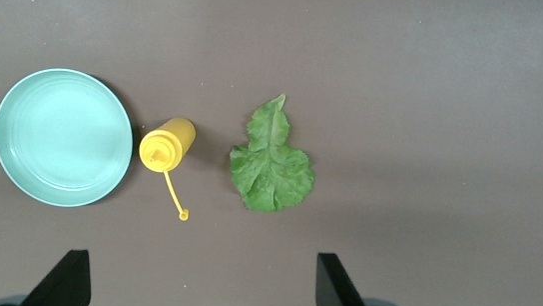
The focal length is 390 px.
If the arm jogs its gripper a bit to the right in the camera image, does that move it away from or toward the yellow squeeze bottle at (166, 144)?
Away from

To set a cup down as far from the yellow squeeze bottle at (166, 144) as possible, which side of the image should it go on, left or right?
Right

